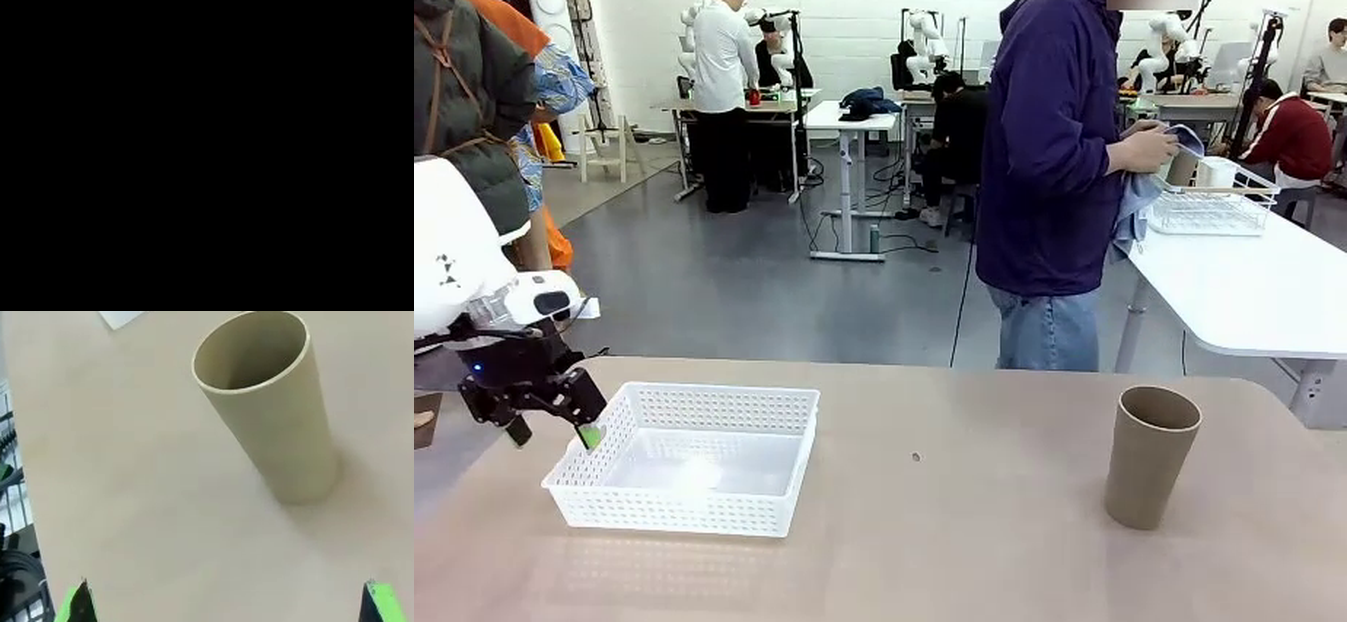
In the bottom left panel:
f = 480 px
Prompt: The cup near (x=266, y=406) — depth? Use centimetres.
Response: Around 31.4 centimetres.

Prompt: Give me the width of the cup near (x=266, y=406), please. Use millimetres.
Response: About 73 millimetres.

